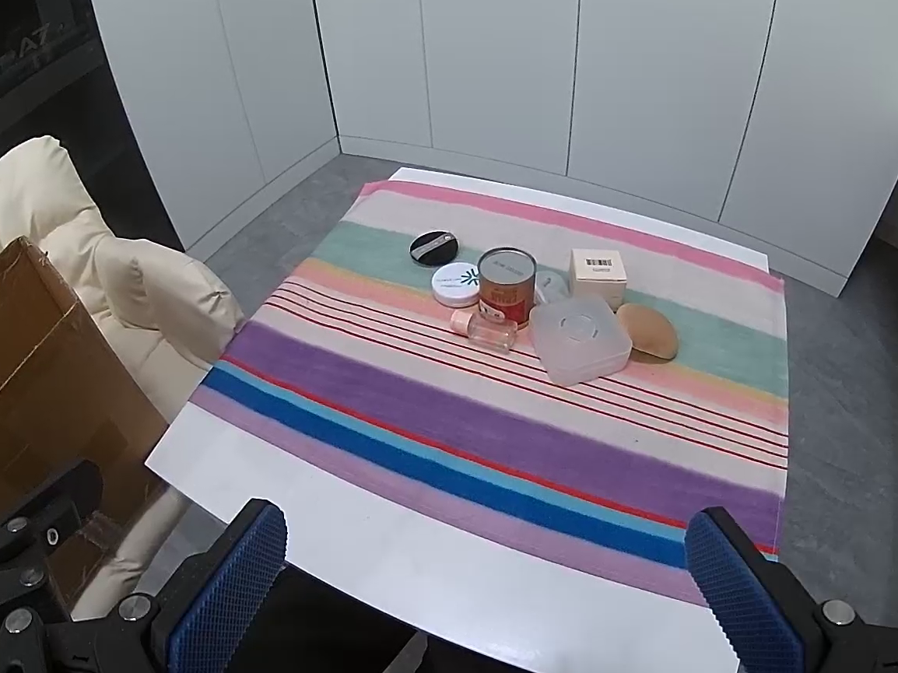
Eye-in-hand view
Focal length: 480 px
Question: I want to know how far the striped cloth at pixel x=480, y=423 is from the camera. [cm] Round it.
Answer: 41

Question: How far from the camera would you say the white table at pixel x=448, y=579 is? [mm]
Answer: 327

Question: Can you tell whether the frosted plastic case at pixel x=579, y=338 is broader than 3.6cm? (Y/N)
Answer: Y.

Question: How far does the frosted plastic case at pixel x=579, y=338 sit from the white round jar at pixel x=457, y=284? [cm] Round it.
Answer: 14

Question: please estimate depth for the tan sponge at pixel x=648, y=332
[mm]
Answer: 439

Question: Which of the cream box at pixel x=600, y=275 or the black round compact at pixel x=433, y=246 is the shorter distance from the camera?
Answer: cream box

